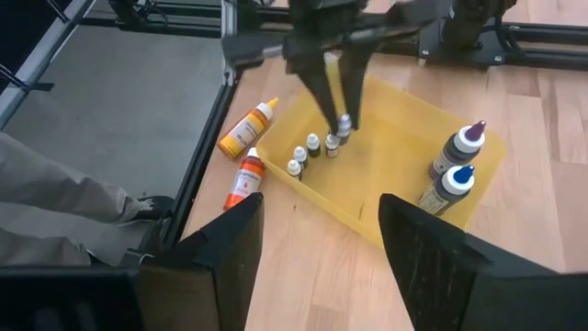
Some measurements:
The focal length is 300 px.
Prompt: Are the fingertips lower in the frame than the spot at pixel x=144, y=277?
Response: No.

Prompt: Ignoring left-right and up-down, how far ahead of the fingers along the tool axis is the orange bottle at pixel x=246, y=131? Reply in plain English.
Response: Projected onto the approach axis, the distance from the fingertips to the orange bottle at pixel x=246, y=131 comes to 333 millimeters.

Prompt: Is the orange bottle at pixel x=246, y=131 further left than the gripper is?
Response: Yes

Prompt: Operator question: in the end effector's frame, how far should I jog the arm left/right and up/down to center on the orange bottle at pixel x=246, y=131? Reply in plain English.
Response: The in-plane displacement from the gripper axis to the orange bottle at pixel x=246, y=131 amounts to 80 millimeters to the left and 54 millimeters down.

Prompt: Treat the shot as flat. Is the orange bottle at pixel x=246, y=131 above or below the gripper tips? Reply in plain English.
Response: The orange bottle at pixel x=246, y=131 appears above the gripper tips in the shot.

